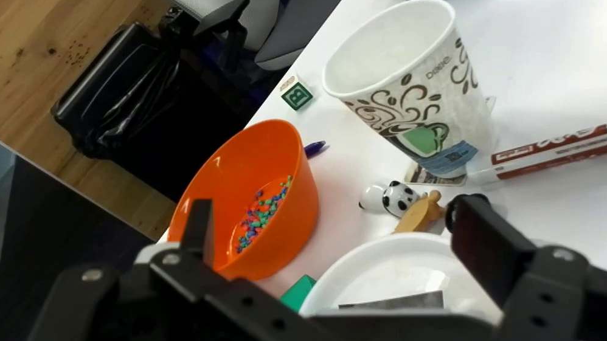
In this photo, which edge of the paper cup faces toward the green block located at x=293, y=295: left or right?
left
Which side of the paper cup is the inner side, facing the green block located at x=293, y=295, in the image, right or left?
left
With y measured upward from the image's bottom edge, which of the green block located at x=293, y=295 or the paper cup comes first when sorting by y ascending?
the green block
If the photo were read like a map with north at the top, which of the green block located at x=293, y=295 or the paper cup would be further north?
the paper cup
